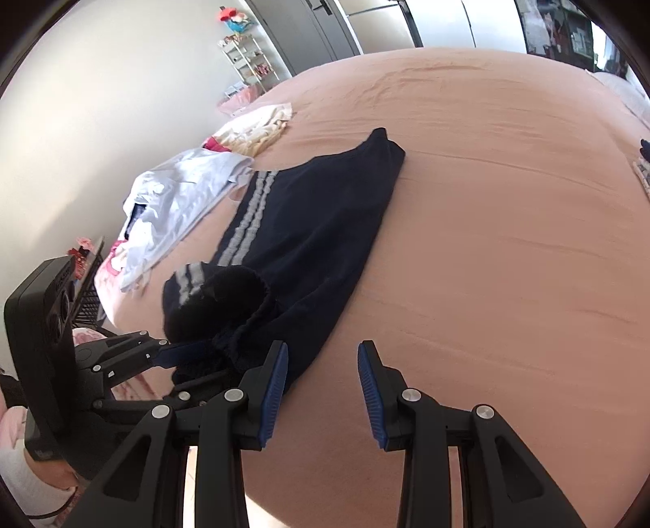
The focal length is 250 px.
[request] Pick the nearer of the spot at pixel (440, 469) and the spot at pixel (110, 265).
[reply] The spot at pixel (440, 469)
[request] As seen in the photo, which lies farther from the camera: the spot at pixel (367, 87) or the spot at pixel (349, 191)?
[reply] The spot at pixel (367, 87)
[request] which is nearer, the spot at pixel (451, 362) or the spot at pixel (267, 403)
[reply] The spot at pixel (267, 403)
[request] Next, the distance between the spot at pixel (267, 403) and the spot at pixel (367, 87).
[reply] 0.570 m
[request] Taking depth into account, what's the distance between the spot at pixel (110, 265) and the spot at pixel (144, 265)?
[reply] 0.145 m
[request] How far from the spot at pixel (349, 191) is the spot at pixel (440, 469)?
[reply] 0.193 m
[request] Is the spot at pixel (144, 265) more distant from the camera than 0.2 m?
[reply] Yes
